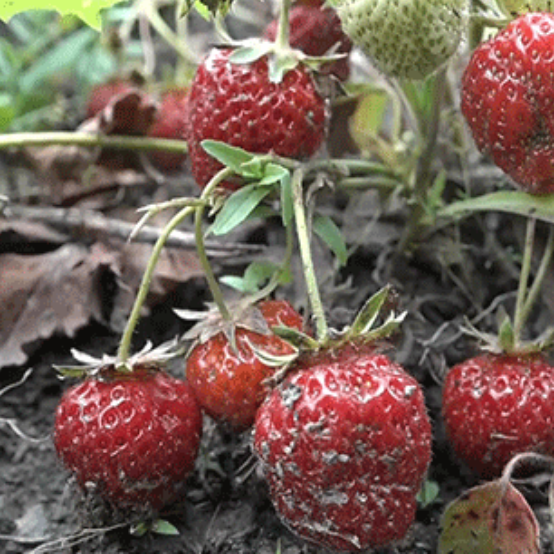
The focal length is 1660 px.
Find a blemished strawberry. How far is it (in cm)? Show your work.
Location: (544, 100)
Edges: (542, 13), (545, 192)
Apparent size = √((545 − 542)² + (192 − 13)²) = 179 px
Real size ≈ 3.1 cm
Depth = focal length × real size / apparent size = 1660 × 3.1 / 179 = 28.7 cm
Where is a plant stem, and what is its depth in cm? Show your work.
Location: (306, 256)
Edges: (294, 172), (323, 341)
Apparent size = √((323 − 294)² + (341 − 172)²) = 171 px
Real size ≈ 2.9 cm
Depth = focal length × real size / apparent size = 1660 × 2.9 / 171 = 28.2 cm
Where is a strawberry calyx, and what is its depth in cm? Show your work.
Location: (341, 341)
Edges: (268, 364), (404, 312)
Apparent size = √((404 − 268)² + (364 − 312)²) = 146 px
Real size ≈ 2.4 cm
Depth = focal length × real size / apparent size = 1660 × 2.4 / 146 = 27.3 cm
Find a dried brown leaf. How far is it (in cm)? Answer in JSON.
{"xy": [26, 305], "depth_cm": 34.3}
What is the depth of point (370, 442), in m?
0.26
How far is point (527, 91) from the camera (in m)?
0.28
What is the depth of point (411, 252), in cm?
33.7
